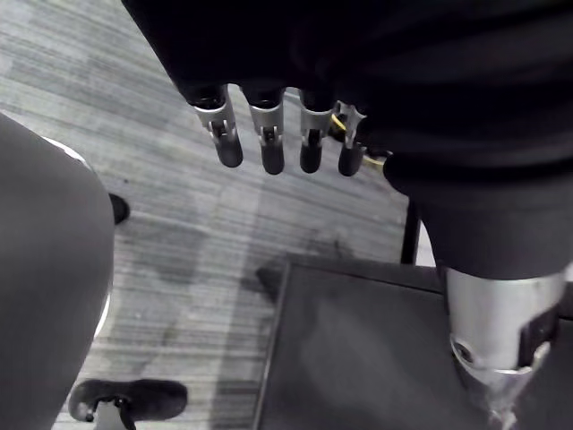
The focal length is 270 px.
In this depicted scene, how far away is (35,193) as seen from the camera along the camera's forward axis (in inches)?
5.87

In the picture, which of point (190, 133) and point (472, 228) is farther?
point (190, 133)

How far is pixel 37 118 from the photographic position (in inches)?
18.23

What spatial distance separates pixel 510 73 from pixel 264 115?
4.59 inches

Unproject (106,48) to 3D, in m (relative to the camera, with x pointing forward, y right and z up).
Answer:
(0.515, -0.368, 0.344)

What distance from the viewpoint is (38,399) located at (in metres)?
0.147

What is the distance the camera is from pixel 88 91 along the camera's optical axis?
49.9cm

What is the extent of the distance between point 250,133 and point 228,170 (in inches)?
4.15

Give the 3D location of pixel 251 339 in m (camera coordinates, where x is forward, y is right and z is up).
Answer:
(0.615, -0.102, -0.262)

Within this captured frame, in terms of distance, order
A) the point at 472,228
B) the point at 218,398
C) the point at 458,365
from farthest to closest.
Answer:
the point at 218,398
the point at 458,365
the point at 472,228

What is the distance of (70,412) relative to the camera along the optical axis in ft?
1.523

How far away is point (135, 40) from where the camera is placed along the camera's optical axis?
537mm

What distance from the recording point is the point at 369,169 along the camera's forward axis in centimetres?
78.1

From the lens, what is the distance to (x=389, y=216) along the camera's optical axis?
807mm

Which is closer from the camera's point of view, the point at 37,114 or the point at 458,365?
the point at 458,365

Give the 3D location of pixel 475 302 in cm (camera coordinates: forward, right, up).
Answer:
(11.1, 7.5, -3.2)

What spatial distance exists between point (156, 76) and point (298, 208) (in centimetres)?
41.9

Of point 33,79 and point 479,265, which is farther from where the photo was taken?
point 33,79

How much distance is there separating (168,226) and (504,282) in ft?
1.851

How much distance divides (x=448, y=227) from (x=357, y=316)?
0.159 metres

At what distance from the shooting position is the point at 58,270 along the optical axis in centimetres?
15.6

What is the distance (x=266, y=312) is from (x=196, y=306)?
15.9 cm

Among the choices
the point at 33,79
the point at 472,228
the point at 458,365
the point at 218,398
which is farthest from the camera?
the point at 218,398
